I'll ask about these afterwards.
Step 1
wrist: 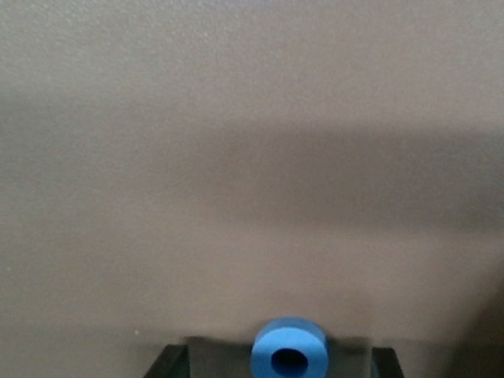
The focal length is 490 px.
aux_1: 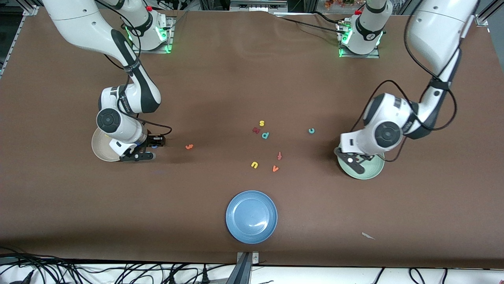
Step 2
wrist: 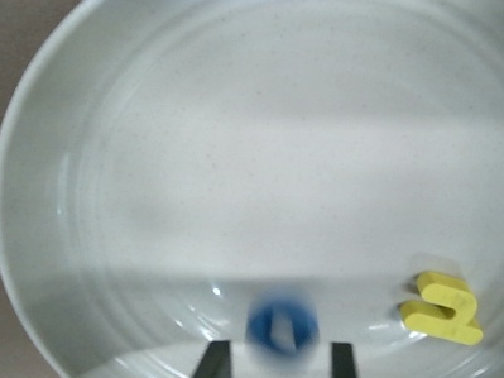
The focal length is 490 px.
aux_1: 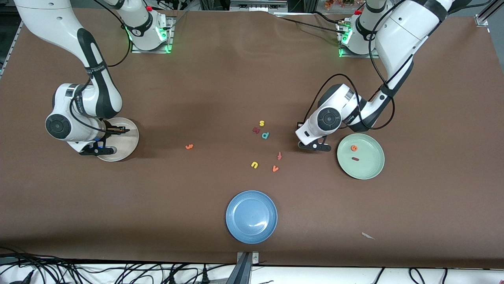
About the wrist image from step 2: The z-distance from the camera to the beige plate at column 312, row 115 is 6.0 inches.
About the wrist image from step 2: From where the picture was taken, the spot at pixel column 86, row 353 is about 7.1 inches away.
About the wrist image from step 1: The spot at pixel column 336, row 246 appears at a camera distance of 5.9 inches.
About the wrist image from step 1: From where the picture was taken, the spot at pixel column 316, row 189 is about 5.7 inches away.
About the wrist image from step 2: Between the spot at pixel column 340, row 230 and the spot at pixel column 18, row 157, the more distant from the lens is the spot at pixel column 340, row 230.
